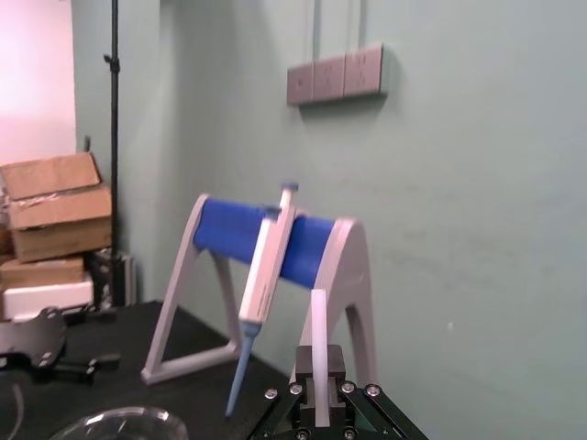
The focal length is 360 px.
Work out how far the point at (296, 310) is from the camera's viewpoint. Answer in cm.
92.1 cm
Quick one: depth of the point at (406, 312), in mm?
716 mm
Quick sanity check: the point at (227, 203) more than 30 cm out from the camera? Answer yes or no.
yes
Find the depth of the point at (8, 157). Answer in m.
2.121 m
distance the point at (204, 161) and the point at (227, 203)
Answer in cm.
78.2 cm
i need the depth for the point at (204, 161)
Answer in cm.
121.8 cm
